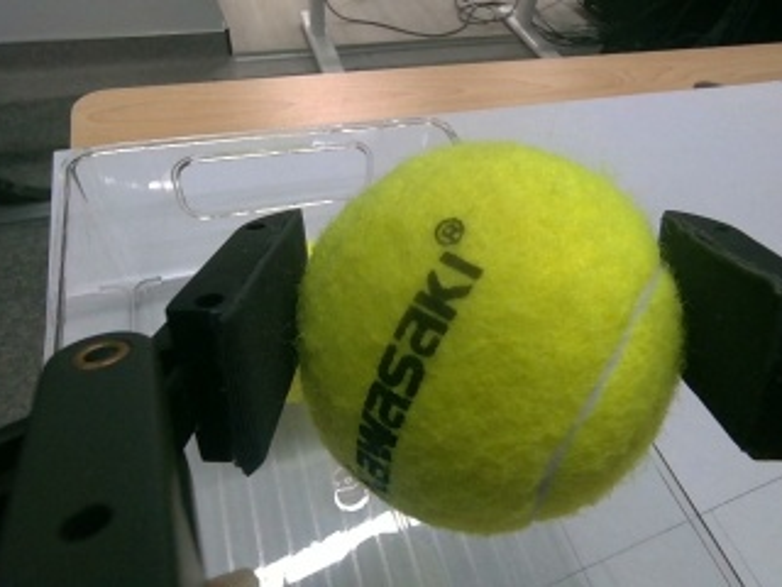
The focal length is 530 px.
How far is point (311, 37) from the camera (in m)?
1.701
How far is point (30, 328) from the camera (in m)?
0.964
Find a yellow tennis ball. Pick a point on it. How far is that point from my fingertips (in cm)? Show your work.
Where the fingertips would meet: pixel (470, 270), depth ≈ 10.8 cm
Yellow tennis ball: pixel (485, 336), depth ≈ 6.1 cm
Forward = object depth − fingertip depth = 6.1 − 10.8 = -4.7 cm
Right of the fingertips ≈ 0.0 cm
Down from the fingertips ≈ 1.0 cm
Straight-line distance = √(forward² + right² + down²) = √((-4.7)² + 0.0² + 1.0²) = 4.8 cm
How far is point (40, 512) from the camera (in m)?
0.048
